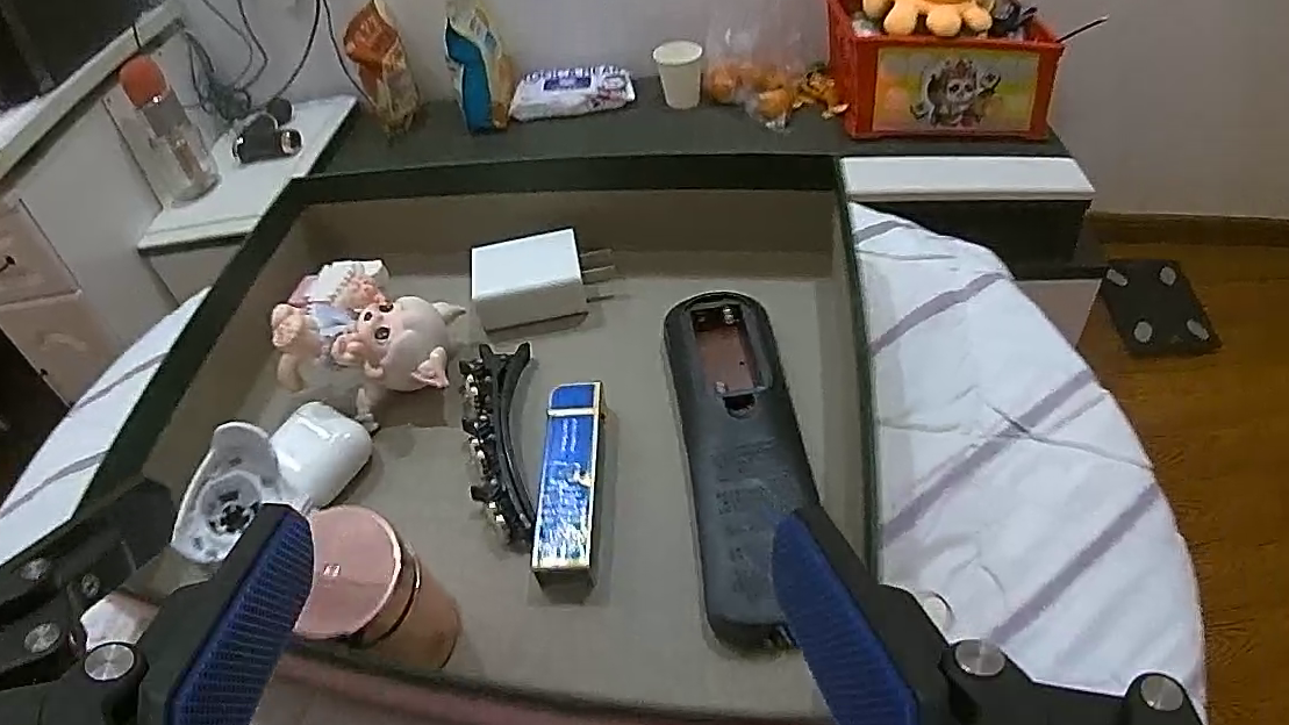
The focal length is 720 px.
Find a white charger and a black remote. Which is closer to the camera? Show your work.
White charger: pixel (536, 285), depth ≈ 31.5 cm
Black remote: pixel (745, 465), depth ≈ 23.9 cm
Depths: 23.9 < 31.5
Closer: black remote
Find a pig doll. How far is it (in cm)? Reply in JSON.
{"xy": [367, 337], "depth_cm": 29.1}
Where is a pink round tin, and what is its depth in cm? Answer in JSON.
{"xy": [367, 587], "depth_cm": 19.3}
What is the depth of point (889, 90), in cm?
85.9
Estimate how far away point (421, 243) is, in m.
0.373
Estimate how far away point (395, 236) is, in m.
0.374
